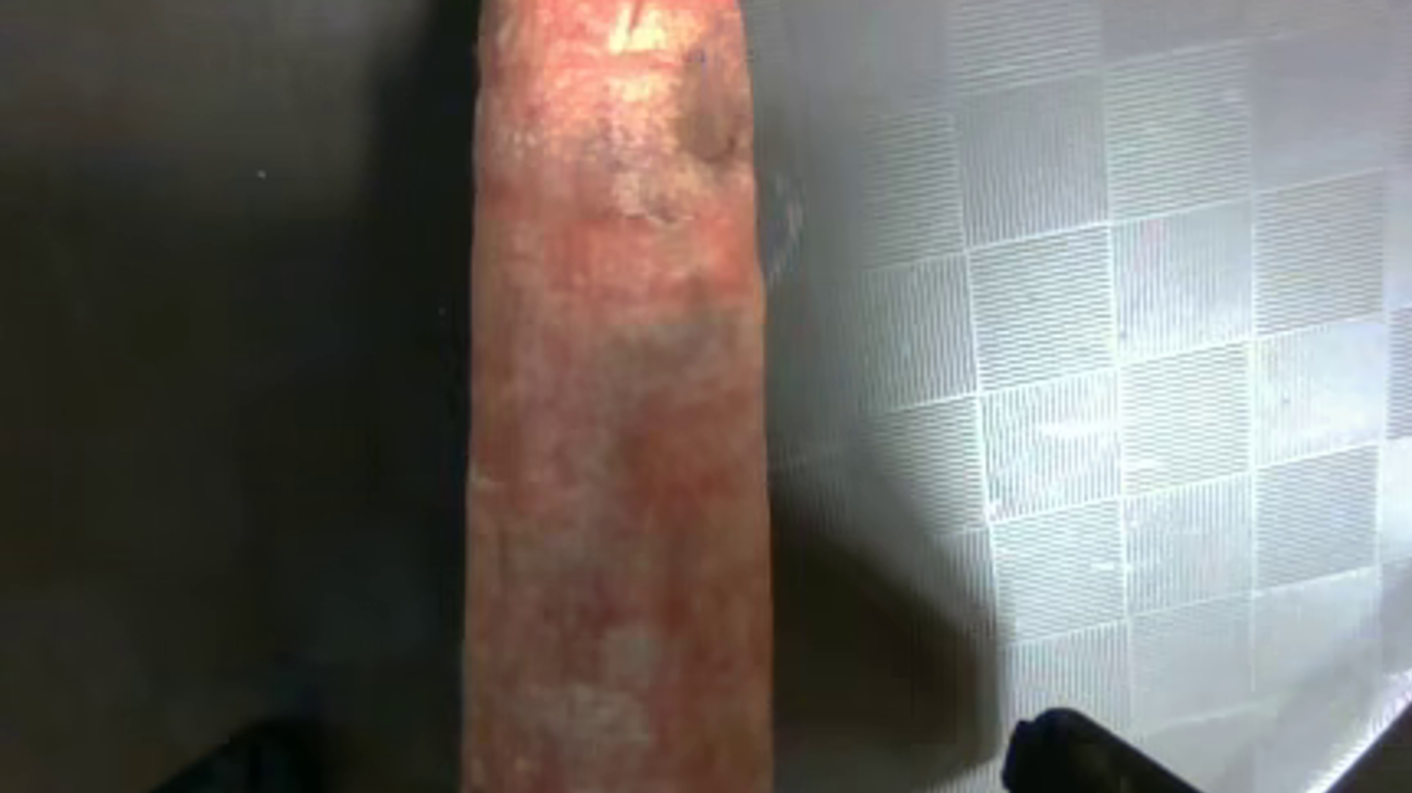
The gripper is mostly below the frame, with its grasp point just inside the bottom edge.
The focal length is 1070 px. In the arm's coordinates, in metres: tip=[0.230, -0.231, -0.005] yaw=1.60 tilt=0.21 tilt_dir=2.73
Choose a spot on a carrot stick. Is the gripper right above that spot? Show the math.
Carrot stick: pixel (617, 752)
Spot straight below the gripper: (646, 767)
Offset right in the image ≈ -0.004 m
Offset up in the image ≈ 0.015 m
Image right, in the arm's axes = (cos(yaw), sin(yaw)) = (cos(1.60), sin(1.60)) = (-0.029, 1.000)
Image up, in the arm's axes = (-sin(yaw), cos(yaw)) = (-1.000, -0.029)
Move = offset right × image right + offset up × image up = -0.004 × (-0.029, 1.000) + 0.015 × (-1.000, -0.029) = (-0.015, -0.004) m
Target = tip + move = (0.230, -0.231) + (-0.015, -0.004) = (0.215, -0.235) m
Length of the move = √((-0.015)² + (-0.004)²) = 0.016 m
Lined up (within 0.02 m)? 0.016 < 0.02, so yes
